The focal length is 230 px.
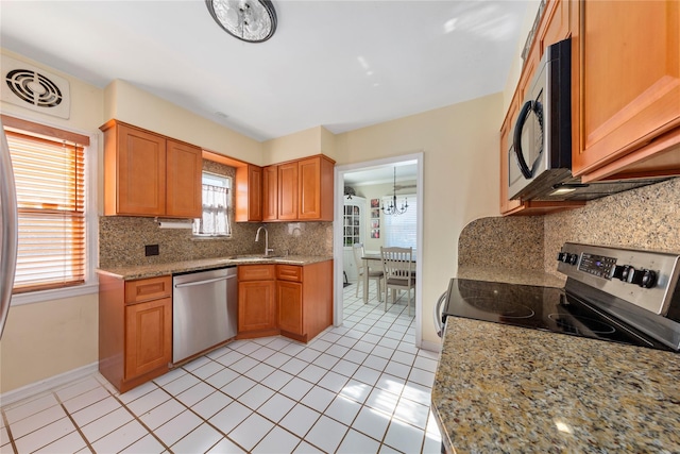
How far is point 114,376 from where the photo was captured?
6.05ft

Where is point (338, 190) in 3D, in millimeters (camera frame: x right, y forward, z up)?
(-21, 3057, 470)

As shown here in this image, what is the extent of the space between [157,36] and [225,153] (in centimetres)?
136

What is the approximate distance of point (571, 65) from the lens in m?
0.69

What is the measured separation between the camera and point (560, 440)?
0.34 m

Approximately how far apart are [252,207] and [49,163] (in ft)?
5.73

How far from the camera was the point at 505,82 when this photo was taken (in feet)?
6.61

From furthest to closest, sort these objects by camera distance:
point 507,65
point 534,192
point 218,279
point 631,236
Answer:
point 218,279 → point 507,65 → point 534,192 → point 631,236

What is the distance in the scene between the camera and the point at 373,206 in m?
5.86

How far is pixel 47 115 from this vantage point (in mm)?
1833

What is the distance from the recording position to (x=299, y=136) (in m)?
3.02

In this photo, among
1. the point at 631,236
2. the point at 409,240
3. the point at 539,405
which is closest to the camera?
the point at 539,405

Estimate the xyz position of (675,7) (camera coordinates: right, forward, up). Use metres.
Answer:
(0.55, 0.39, 0.36)

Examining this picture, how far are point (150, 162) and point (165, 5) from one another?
1.30m

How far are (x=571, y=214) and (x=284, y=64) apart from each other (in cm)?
225

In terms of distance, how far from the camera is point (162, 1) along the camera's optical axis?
134cm

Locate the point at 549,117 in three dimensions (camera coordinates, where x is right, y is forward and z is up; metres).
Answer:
(0.64, 0.71, 0.33)

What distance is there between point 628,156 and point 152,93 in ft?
10.2

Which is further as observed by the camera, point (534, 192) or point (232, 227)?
point (232, 227)

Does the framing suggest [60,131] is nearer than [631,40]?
No

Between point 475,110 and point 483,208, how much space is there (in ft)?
3.12

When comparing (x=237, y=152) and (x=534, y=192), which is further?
(x=237, y=152)

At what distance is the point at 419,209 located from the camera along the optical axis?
2496 mm
